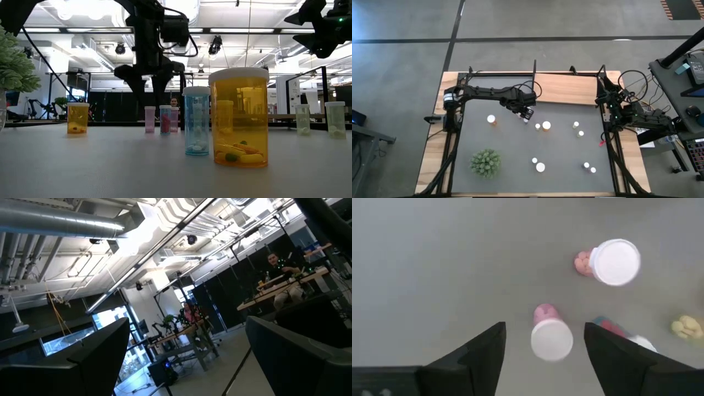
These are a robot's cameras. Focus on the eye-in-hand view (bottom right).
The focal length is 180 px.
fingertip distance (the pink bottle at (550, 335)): 0.6 centimeters.
